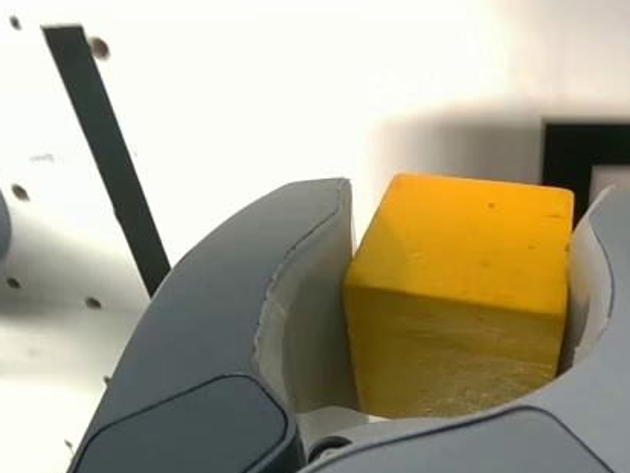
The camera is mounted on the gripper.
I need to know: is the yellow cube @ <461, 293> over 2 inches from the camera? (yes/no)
yes
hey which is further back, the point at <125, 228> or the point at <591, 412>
the point at <125, 228>
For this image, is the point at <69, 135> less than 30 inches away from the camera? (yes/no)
yes
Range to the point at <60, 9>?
9.2 inches
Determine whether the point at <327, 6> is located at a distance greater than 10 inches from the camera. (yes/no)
no
